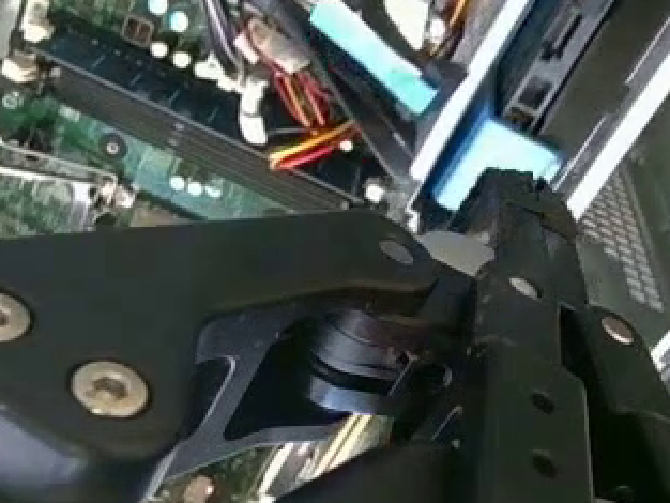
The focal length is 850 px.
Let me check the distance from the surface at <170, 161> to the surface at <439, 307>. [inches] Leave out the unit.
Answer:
11.1
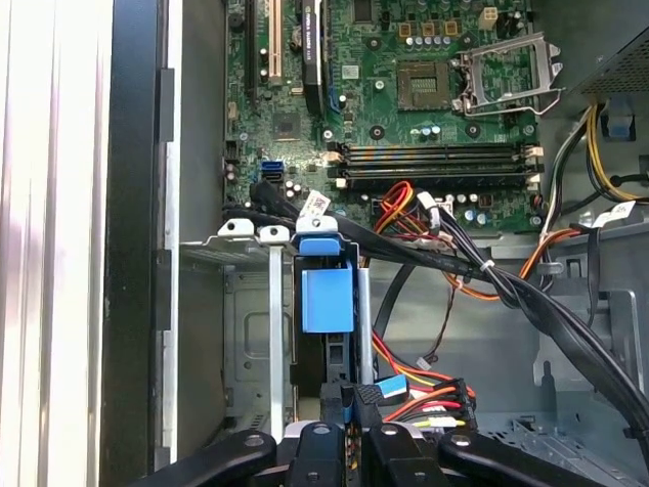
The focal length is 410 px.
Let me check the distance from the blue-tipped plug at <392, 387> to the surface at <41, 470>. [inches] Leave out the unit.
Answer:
12.6
